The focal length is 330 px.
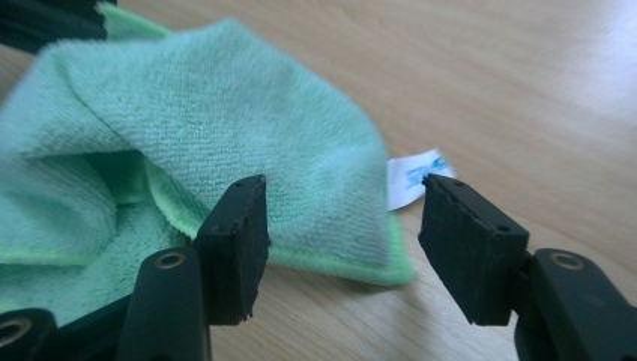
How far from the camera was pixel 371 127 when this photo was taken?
16.5cm

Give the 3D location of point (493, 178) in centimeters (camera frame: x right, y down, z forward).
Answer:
(8.1, -0.1, 15.1)

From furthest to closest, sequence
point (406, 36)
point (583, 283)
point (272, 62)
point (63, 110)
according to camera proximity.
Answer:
point (406, 36) > point (272, 62) > point (63, 110) > point (583, 283)

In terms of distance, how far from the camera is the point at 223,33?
15.2 cm

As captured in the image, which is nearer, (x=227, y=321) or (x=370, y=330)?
(x=227, y=321)

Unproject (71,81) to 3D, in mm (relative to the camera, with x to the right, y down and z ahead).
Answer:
(-86, -34, 113)

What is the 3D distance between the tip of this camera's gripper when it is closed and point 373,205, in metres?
0.017

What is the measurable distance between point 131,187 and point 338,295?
0.110 metres

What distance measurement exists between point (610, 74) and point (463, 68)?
7.6cm

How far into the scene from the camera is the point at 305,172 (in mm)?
140

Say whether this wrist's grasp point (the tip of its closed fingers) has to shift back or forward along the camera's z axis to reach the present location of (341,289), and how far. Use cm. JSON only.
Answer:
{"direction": "forward", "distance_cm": 1.8}

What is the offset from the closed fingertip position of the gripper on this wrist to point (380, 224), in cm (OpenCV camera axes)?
(1.4, 1.0, 0.8)

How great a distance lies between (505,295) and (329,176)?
2.96 inches

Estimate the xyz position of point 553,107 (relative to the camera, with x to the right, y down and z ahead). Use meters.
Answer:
(0.124, -0.038, 0.170)

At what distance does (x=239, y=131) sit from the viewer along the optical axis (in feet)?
0.453

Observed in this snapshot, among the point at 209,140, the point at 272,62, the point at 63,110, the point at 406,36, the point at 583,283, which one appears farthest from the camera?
the point at 406,36

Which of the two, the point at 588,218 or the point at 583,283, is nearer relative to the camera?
the point at 583,283

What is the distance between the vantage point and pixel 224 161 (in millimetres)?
127

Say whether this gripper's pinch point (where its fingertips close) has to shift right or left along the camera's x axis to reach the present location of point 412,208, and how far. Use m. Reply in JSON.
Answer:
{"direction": "right", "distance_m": 0.033}

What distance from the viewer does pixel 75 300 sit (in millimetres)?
125

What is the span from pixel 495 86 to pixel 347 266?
0.141 metres

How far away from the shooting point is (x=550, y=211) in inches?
5.47

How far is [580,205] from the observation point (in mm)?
139

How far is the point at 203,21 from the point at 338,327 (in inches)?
9.59

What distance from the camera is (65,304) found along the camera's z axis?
0.407ft

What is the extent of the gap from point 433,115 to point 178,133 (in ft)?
0.420
